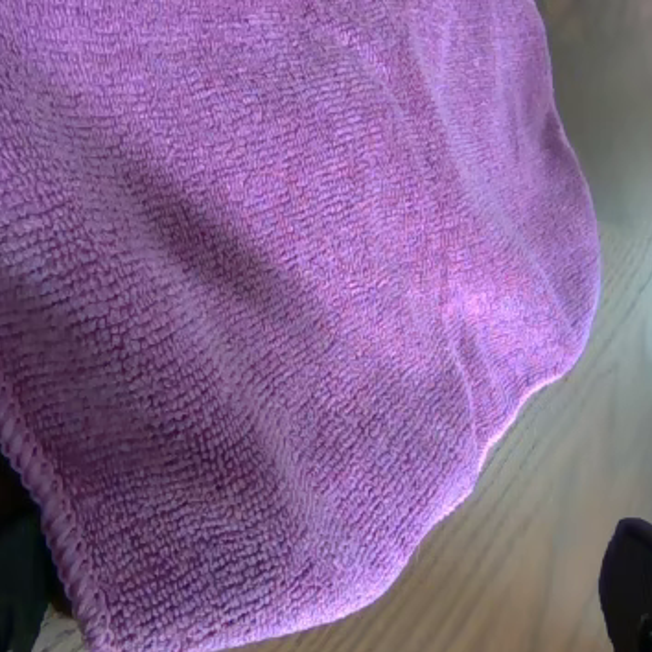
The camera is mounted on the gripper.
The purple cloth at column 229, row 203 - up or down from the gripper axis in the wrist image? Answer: Up
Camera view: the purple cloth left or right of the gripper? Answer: Left
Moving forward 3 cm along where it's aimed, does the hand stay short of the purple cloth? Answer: Yes
